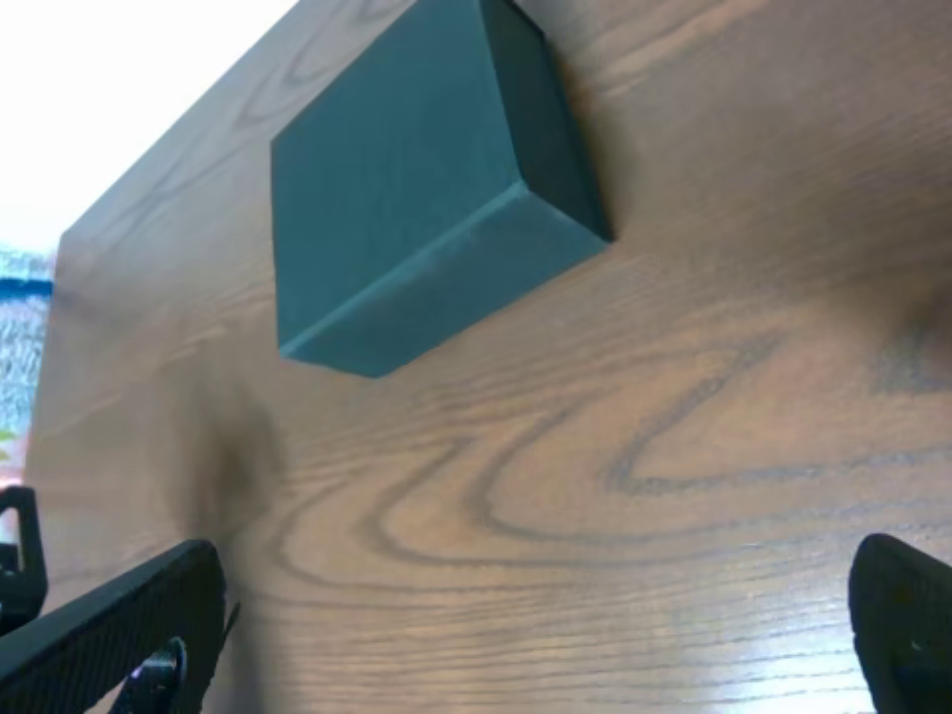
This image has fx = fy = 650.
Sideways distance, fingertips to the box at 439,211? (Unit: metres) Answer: 0.048 m left, approximately.
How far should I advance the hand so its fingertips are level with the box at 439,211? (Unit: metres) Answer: The box at 439,211 is 0.263 m ahead.
